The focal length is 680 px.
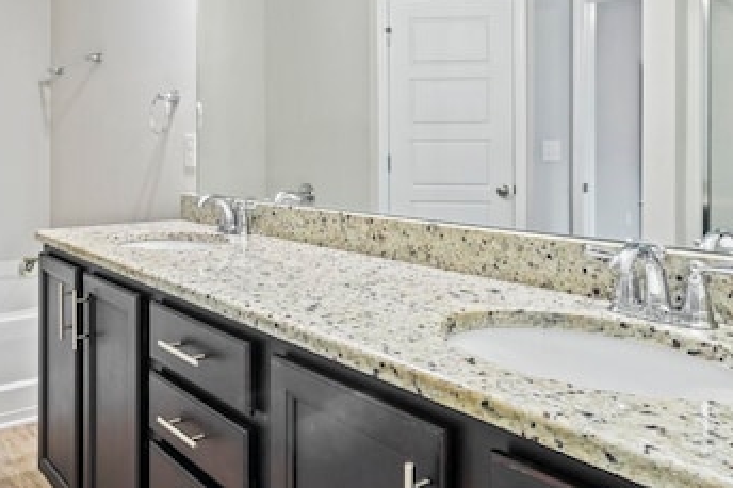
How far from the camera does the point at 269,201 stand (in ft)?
6.95

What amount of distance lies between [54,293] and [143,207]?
2.90 ft

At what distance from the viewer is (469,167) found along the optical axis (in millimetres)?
1518

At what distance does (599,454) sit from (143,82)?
2506 mm

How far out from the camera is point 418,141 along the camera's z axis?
1.62m

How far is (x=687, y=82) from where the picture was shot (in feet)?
3.81

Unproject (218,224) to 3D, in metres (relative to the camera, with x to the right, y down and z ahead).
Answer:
(-0.49, -0.07, 2.22)

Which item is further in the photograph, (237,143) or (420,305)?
(237,143)

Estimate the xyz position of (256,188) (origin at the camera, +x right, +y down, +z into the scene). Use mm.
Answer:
(-359, -182, 2179)

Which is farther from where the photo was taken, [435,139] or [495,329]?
[435,139]

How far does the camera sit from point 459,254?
1.50 meters

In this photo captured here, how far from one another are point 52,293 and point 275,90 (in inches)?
35.3

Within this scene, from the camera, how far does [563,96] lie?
1.35 metres

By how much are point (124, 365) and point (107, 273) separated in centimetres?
24

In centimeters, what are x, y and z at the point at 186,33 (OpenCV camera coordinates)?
(-67, -78, 241)

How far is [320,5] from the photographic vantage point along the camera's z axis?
1.86 meters

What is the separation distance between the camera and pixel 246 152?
220cm

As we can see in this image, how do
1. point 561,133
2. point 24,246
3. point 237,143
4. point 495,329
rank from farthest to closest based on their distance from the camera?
1. point 24,246
2. point 237,143
3. point 561,133
4. point 495,329

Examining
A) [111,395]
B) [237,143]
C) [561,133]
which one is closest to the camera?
[561,133]

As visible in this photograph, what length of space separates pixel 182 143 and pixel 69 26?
1.49 metres

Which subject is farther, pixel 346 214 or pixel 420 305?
pixel 346 214

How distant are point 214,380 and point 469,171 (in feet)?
2.30

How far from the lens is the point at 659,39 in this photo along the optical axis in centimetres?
120
